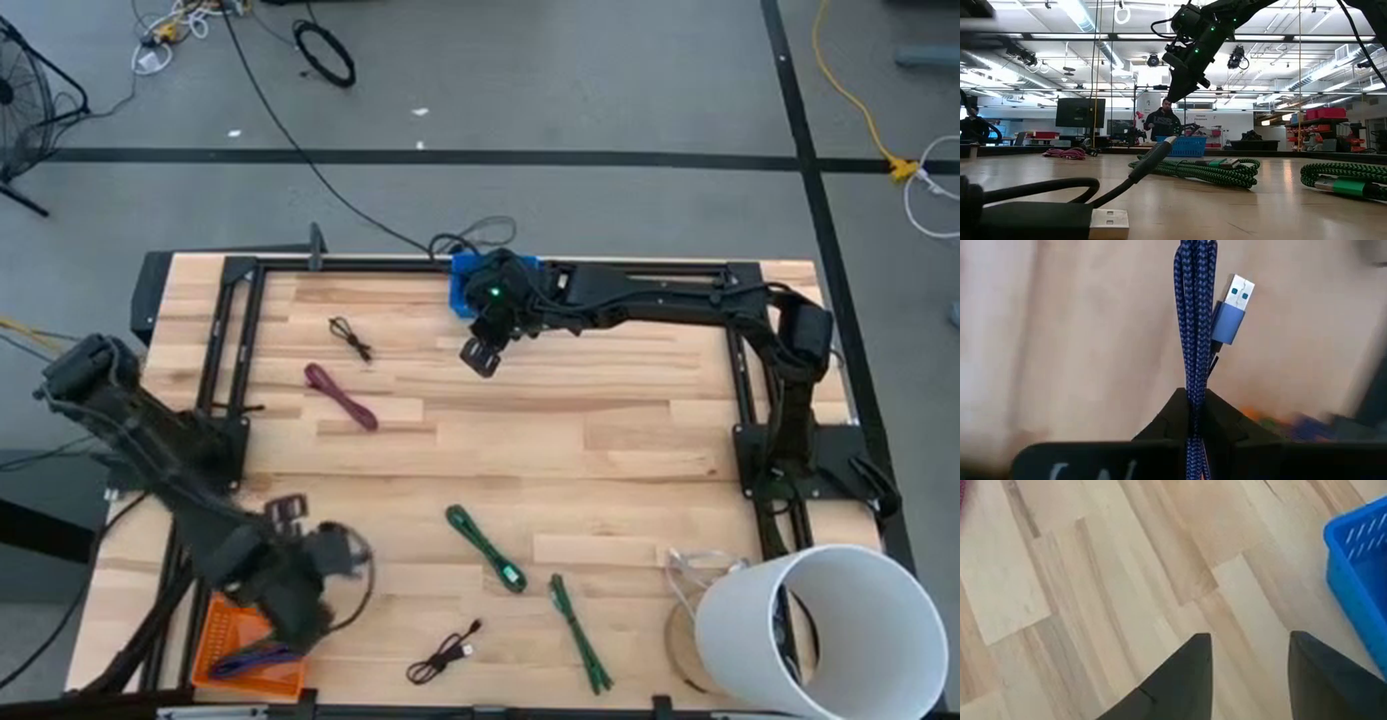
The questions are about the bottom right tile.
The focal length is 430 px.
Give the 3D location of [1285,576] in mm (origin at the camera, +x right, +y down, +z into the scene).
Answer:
(70, -15, 264)

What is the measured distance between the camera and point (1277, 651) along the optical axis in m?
0.252

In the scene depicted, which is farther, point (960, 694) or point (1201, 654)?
point (960, 694)

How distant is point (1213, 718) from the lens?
0.245 meters

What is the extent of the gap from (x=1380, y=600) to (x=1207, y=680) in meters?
0.208

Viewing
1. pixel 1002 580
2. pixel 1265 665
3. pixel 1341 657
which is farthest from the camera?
pixel 1002 580

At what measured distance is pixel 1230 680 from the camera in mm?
250

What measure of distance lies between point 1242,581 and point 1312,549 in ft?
0.166

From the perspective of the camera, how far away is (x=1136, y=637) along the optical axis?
0.260 m

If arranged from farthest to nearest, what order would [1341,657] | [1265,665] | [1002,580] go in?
[1002,580] > [1265,665] > [1341,657]

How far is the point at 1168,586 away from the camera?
26.7cm

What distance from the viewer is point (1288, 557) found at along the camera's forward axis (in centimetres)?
26.7

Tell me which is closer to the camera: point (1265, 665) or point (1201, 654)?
point (1201, 654)

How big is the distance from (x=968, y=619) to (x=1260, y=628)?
174 mm

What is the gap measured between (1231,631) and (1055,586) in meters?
0.111

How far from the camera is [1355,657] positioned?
9.76 inches

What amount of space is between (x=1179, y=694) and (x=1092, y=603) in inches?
7.96

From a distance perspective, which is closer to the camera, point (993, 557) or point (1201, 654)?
point (1201, 654)

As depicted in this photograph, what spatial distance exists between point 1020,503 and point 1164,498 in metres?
0.094

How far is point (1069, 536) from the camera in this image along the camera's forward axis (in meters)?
0.281

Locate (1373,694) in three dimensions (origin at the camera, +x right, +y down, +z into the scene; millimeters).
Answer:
(33, 16, 70)

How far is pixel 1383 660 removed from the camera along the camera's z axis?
0.225 metres

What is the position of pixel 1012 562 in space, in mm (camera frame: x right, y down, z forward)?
(-99, -24, 278)
